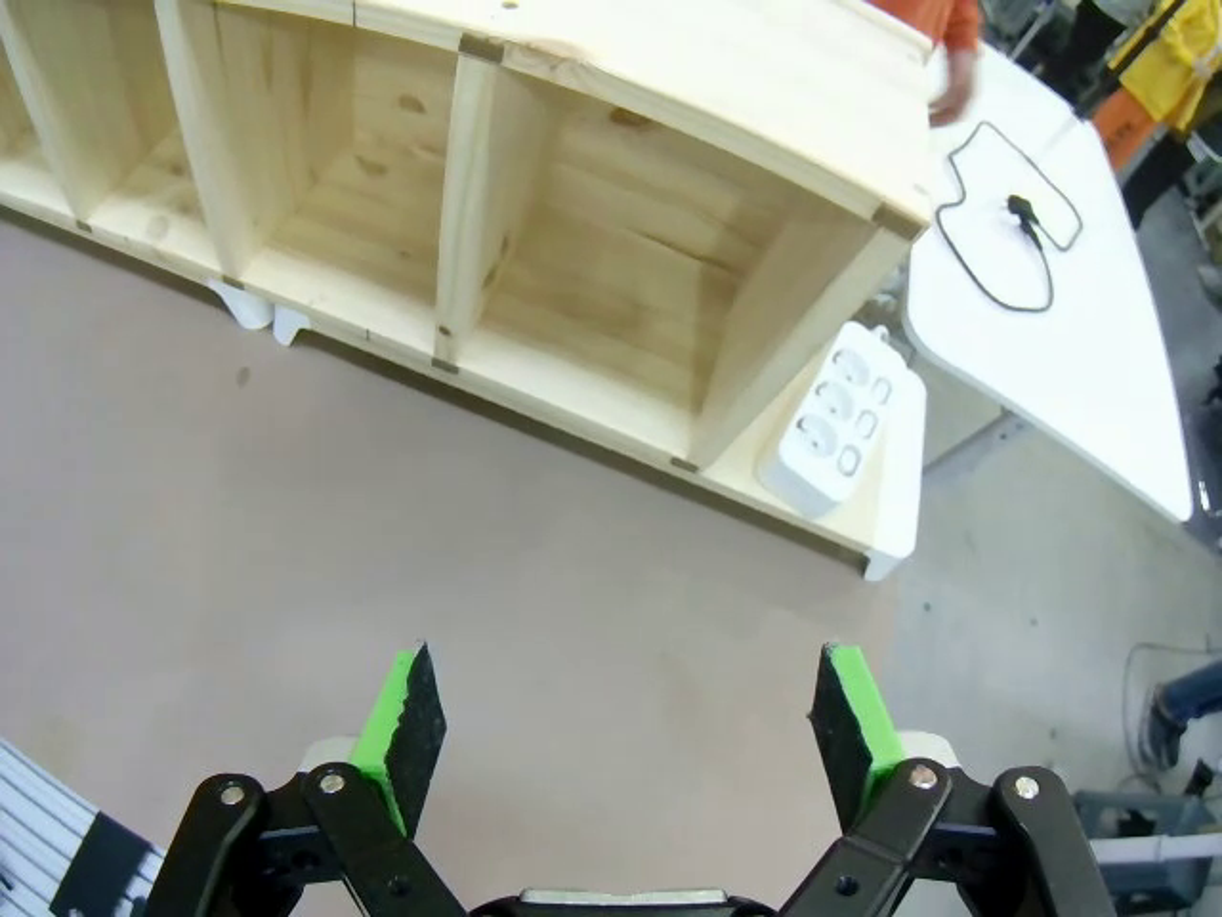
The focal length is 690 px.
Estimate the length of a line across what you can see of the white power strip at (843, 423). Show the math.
Actual span ≈ 7.0 cm
Opposite edges: (802, 397), (875, 443)
Span in pixels = √((875 - 802)² + (443 - 397)²) = 86 px
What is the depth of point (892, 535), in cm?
54.8
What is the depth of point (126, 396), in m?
0.47
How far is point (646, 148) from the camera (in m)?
0.48
